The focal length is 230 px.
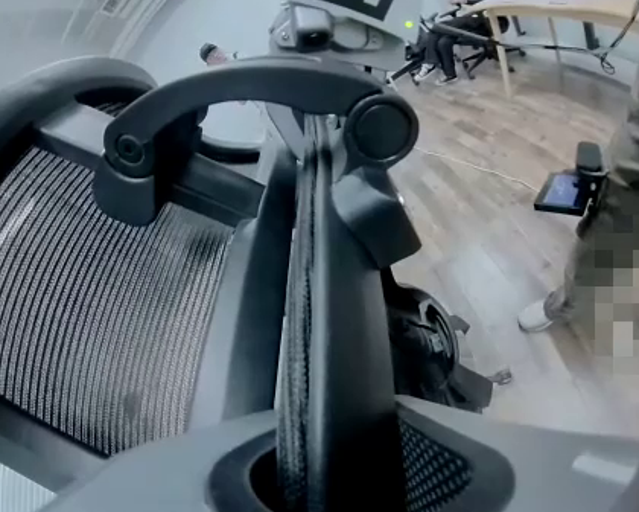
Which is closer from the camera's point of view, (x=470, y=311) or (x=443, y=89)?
(x=470, y=311)

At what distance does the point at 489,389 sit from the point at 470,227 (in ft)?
2.914

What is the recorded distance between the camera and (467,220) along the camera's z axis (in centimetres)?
107.3

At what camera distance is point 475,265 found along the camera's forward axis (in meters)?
0.933

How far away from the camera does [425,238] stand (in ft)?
3.976

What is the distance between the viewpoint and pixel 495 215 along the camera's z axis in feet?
3.187

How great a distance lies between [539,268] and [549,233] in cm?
19.0

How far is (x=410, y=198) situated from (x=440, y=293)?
2.365ft

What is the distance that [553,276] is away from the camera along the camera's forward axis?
25.96 inches

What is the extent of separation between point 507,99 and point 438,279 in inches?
62.56

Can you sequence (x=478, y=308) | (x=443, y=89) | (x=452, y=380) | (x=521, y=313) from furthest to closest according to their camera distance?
(x=443, y=89)
(x=478, y=308)
(x=521, y=313)
(x=452, y=380)

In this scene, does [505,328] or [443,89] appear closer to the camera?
[505,328]

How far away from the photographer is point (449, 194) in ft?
4.058

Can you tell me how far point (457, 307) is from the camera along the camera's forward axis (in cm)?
90.6

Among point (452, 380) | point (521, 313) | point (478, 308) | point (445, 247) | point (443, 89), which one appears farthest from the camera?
point (443, 89)

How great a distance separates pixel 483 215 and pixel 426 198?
0.395 m

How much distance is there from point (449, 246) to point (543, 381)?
0.770 meters

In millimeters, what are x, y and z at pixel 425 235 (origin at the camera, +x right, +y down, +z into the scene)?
(596, -129, 1224)

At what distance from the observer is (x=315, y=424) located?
0.067 metres

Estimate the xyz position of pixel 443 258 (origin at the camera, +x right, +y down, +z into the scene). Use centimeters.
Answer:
(63.3, 0.0, 107.5)

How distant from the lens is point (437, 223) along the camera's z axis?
3.953 feet

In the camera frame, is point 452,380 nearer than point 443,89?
Yes

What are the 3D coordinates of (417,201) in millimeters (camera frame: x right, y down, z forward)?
(620, -361, 1387)
